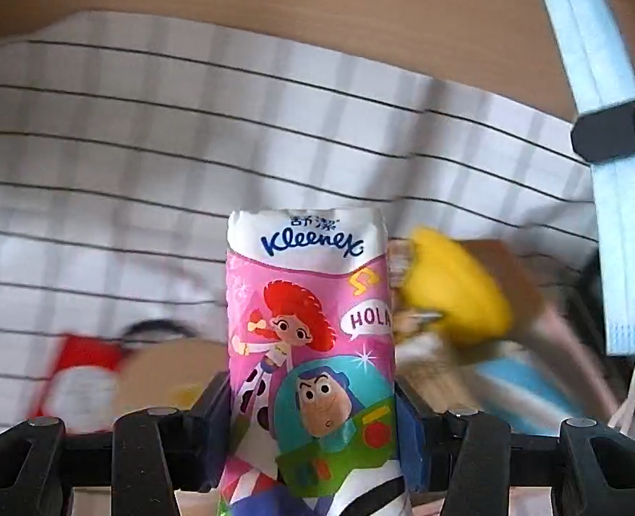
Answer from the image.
The distance between the lens and the red square sachet at <79, 388> is 31 cm.
Seen from the camera, of the white black-checked cloth at <134, 156> and the pink cartoon-printed Kleenex tissue pack at <311, 352> the further one is the white black-checked cloth.
Seen from the camera, the mask at <597, 69> lies at a depth of 19 cm.
The range from the camera to the spot at pixel <307, 266> is 14 cm.
